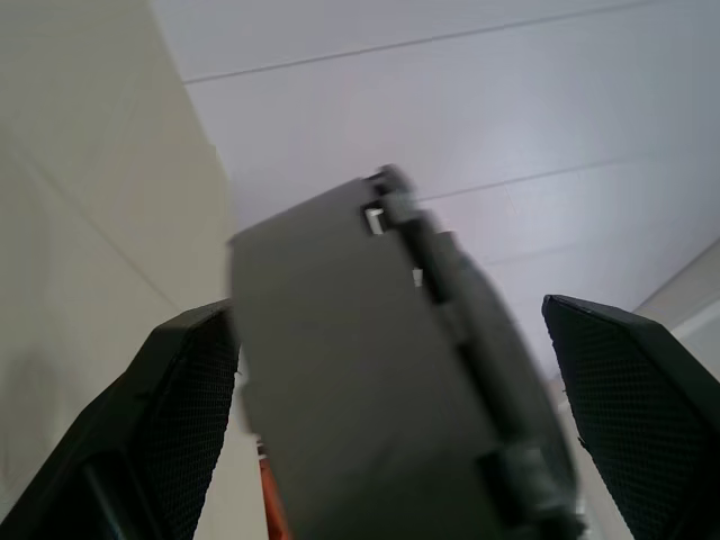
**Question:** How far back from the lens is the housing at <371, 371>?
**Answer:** 6.8 cm

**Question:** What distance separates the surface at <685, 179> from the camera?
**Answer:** 83.5 cm

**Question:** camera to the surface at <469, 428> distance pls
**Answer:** 6.3 cm

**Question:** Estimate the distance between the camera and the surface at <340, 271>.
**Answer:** 8.1 cm

